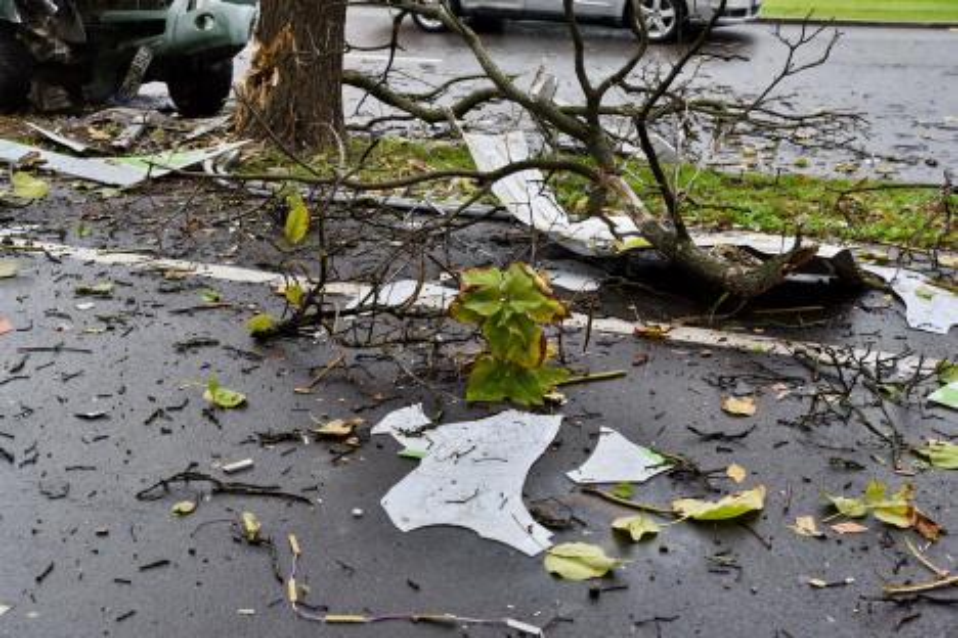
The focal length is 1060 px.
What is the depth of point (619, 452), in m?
3.19
